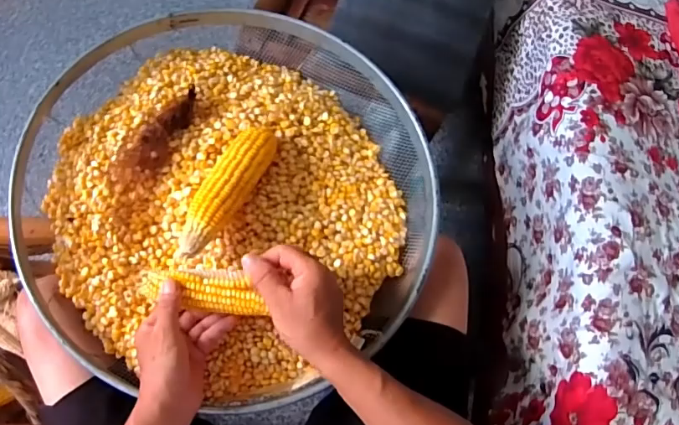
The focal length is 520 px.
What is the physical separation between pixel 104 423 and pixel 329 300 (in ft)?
0.92

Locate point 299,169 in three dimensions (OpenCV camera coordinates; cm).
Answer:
(-4.9, -5.3, 63.7)

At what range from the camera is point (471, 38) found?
0.80 meters

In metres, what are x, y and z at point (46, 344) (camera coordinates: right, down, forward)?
(-0.321, 0.151, 0.495)

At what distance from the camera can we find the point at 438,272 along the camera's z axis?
617 mm

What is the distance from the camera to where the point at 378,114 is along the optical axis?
679mm

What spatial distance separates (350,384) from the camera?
0.46 meters

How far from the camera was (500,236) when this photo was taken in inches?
35.34

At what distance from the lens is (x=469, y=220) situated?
1.11m

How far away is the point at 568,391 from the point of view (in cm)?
59.9

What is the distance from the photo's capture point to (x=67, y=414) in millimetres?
477

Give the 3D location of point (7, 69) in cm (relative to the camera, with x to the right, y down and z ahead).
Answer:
(-82.1, -36.5, 106.2)

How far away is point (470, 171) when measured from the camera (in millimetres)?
1170

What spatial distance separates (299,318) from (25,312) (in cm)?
32.8

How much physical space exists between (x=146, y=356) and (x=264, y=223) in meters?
0.21
